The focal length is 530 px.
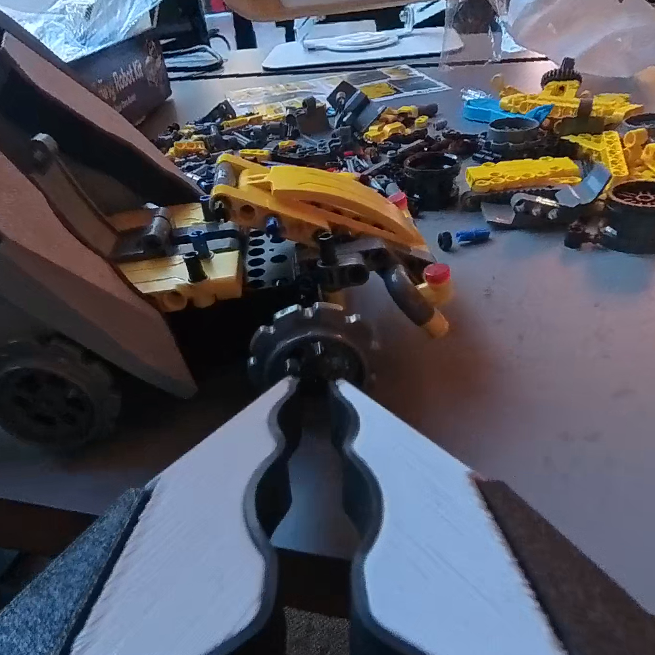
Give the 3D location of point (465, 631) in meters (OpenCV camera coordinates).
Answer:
(0.019, 0.040, 0.063)

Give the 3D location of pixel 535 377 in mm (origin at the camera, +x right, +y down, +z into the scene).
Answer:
(70, 19, 178)

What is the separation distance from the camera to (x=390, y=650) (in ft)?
0.20

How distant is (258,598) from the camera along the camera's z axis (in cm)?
6.8

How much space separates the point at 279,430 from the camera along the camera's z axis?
111 mm

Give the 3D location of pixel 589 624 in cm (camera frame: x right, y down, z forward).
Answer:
(3.5, 4.0, 6.5)

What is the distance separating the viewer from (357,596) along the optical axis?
6.8 centimetres

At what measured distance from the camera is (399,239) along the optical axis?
19.3 centimetres

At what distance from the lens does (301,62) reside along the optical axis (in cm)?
67.2

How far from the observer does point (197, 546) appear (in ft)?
0.25

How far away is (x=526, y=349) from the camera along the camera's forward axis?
19.2 centimetres

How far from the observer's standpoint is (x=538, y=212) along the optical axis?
265mm
